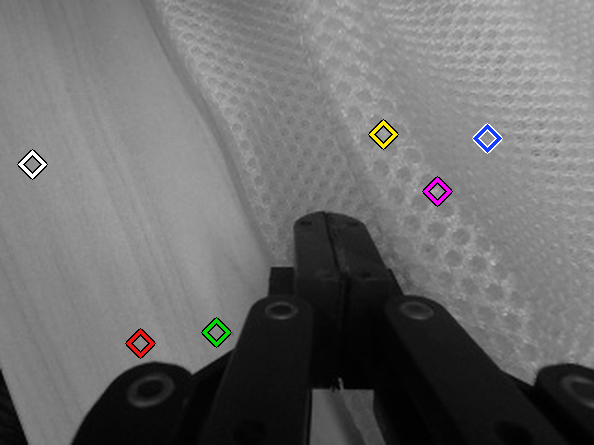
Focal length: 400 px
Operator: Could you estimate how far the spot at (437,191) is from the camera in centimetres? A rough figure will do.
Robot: about 10 cm
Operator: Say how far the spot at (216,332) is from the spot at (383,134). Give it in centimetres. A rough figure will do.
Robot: about 7 cm
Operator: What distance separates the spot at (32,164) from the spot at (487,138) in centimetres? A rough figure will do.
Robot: about 13 cm
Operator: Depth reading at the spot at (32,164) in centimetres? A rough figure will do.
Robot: about 11 cm
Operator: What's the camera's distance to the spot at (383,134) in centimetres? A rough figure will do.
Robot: about 10 cm
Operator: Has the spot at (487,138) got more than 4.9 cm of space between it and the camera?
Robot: yes
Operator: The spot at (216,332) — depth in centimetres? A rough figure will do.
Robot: about 11 cm
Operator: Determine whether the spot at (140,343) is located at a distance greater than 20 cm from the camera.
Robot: no
